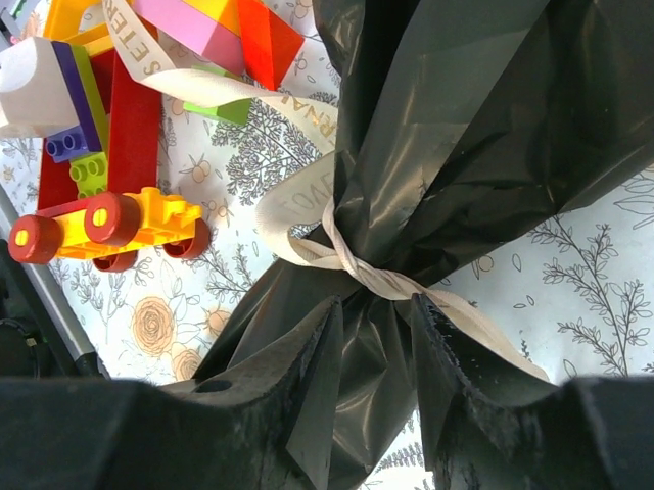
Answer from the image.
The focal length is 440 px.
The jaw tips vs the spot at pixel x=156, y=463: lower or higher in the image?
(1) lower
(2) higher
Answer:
2
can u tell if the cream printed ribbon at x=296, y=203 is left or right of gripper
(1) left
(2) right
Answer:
1
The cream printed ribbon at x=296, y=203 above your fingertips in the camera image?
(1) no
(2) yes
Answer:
2
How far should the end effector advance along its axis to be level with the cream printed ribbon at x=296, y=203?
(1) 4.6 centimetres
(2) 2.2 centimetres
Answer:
1
